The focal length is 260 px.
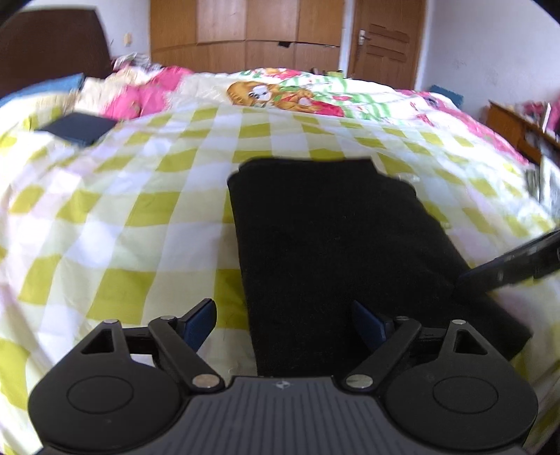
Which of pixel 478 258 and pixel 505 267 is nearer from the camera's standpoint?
pixel 505 267

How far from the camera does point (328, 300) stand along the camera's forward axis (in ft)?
0.438

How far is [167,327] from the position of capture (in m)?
0.089

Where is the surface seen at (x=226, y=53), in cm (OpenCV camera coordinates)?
(-47.6, -159.9, 176.7)

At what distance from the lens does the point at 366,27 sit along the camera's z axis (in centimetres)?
199.8

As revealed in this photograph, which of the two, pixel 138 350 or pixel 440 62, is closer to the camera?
pixel 138 350

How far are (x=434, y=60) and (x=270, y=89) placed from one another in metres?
2.767

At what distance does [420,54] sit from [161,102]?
312.6 centimetres

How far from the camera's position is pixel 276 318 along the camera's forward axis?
12.8cm

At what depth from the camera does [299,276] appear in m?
0.141

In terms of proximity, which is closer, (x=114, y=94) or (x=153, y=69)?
(x=114, y=94)

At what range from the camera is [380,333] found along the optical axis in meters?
0.101

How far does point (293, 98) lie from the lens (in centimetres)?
66.4

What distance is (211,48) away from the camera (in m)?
1.718

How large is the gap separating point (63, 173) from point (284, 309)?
39.1 cm

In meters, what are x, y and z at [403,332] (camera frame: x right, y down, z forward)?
(0.045, 0.034, 0.086)

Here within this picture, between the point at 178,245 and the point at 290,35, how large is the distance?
2282mm
